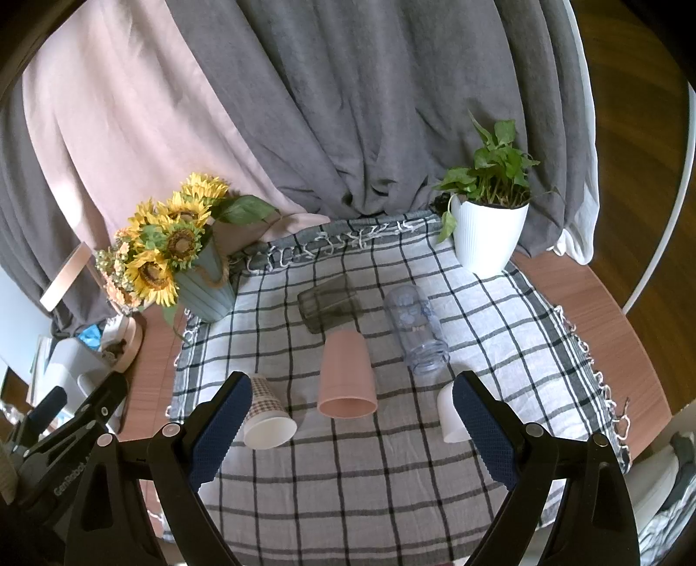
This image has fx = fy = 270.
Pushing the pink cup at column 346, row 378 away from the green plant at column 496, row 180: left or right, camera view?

left

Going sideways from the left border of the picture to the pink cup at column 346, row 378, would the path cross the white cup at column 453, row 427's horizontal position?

no

